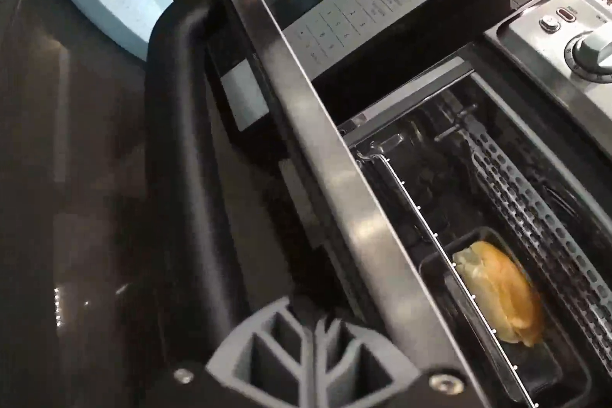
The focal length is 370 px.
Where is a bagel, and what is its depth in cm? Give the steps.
Location: (501, 306)
Edges: (474, 242), (535, 344)
Apparent span = √((535 − 474)² + (344 − 242)²) = 119 px
Real span ≈ 9.3 cm
Depth = focal length × real span / apparent span = 370 × 9.3 / 119 = 28.9 cm
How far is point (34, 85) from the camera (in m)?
0.170
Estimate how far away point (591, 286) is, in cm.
27.7
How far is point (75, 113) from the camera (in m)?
0.186
